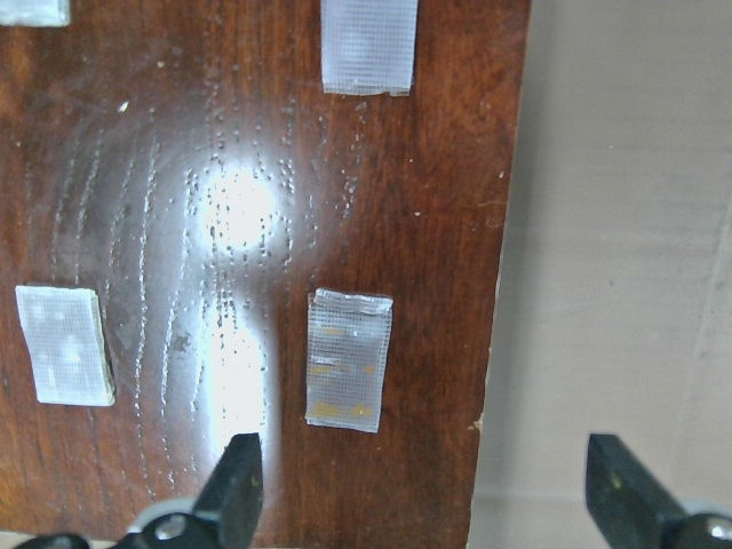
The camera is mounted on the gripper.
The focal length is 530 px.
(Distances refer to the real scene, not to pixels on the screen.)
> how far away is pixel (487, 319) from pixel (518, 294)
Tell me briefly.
From pixel (518, 294) to pixel (487, 319) it is 0.224 m.
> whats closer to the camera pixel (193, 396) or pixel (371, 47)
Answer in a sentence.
Of pixel (193, 396) and pixel (371, 47), nearest the camera position is pixel (371, 47).
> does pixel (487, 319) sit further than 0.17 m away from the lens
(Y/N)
Y
